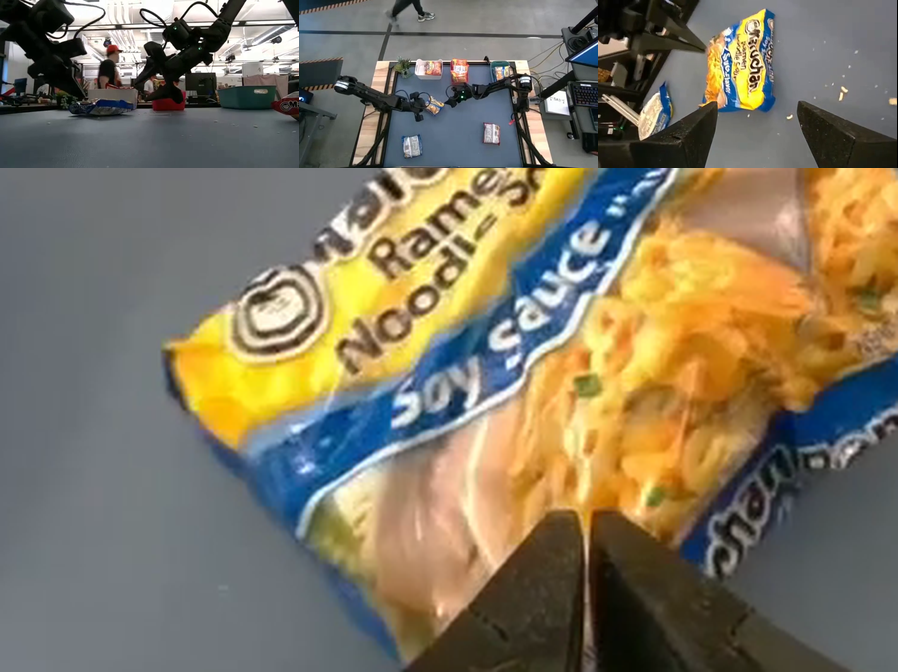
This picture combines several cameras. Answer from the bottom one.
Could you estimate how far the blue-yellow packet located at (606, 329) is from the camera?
4.8 inches
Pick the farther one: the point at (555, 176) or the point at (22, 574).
the point at (22, 574)
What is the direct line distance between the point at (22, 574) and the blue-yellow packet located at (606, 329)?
5.1 inches
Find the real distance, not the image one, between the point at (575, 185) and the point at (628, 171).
0.4 inches
